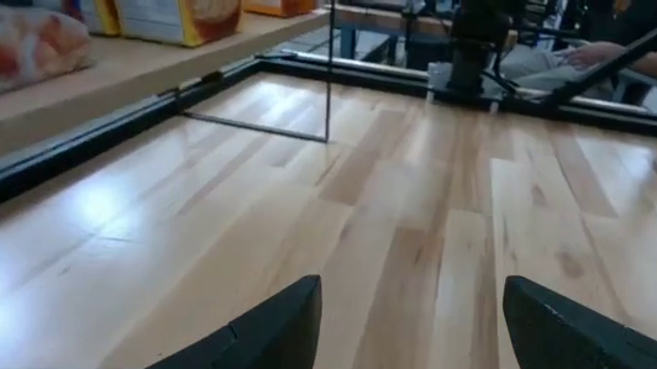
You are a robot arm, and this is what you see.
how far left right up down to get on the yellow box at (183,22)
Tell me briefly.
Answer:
About 4.7 inches to the left and 3.4 inches up.
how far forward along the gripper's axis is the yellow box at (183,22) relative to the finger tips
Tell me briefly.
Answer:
Still 5.8 inches.
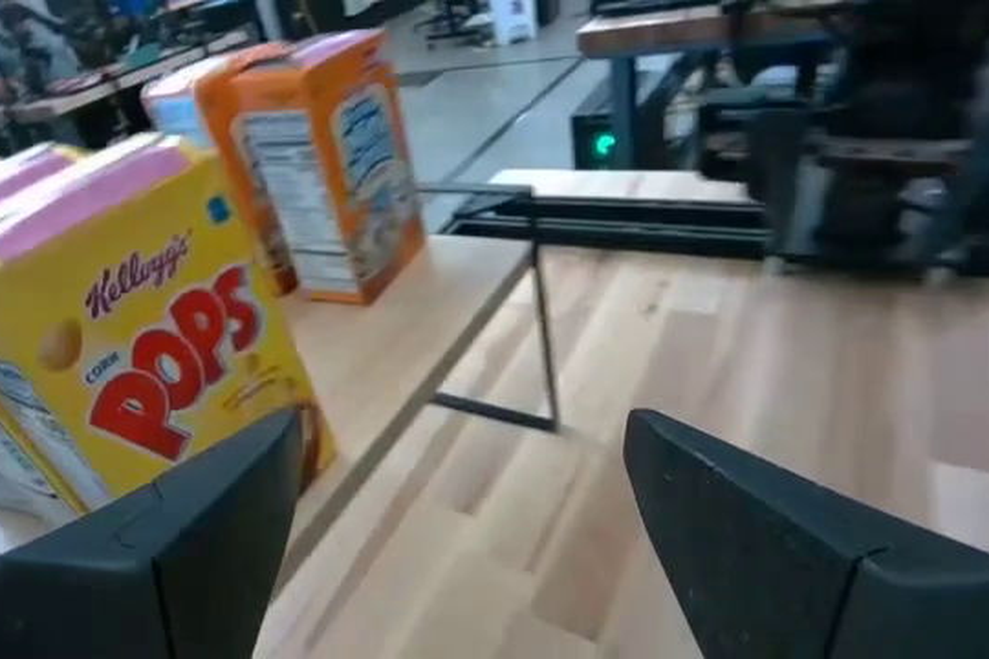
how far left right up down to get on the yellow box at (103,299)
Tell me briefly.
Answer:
About 3.4 inches to the left and 0.6 inches up.
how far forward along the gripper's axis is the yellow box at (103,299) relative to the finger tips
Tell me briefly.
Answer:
Still 1.6 inches.
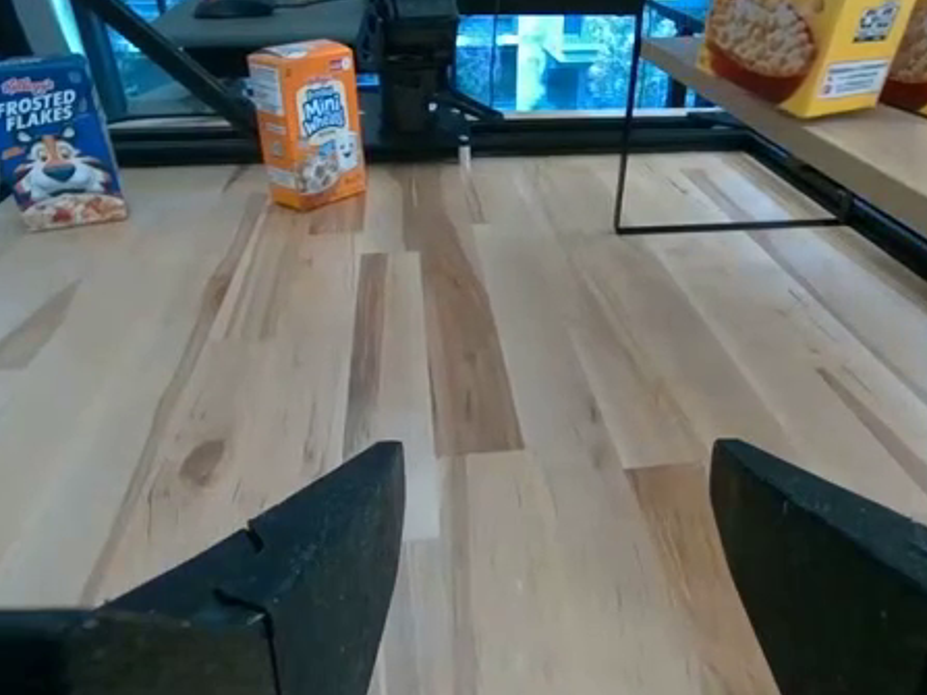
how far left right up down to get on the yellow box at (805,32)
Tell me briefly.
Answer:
About 4.4 inches to the right and 3.2 inches up.
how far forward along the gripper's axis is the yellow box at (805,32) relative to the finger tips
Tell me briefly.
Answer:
Still 8.0 inches.
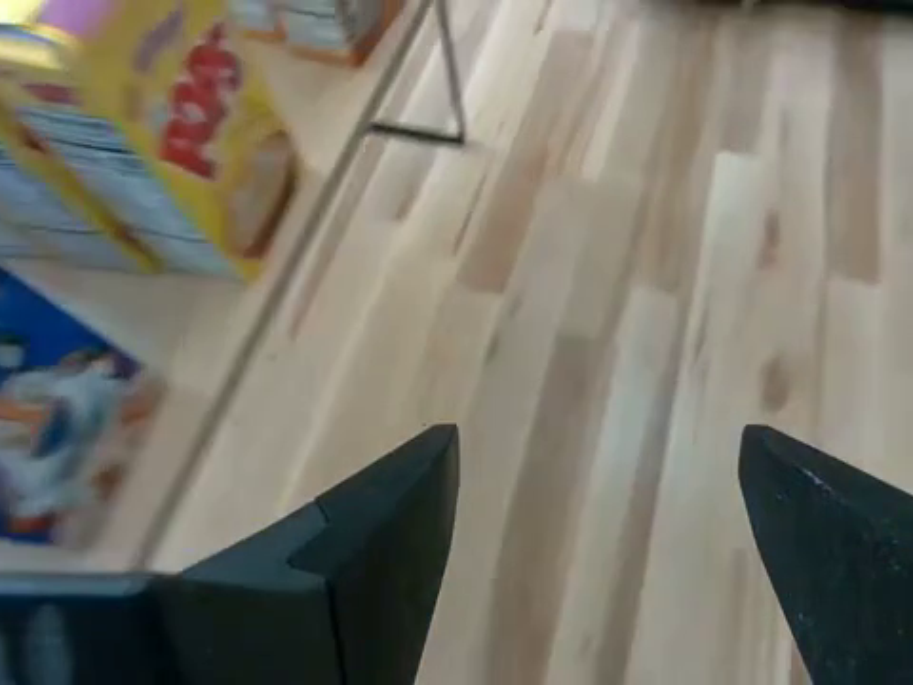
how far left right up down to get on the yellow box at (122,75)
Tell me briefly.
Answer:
About 5.7 inches to the left and 2.8 inches up.
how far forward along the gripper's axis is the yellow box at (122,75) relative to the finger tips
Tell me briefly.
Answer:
Still 4.4 inches.
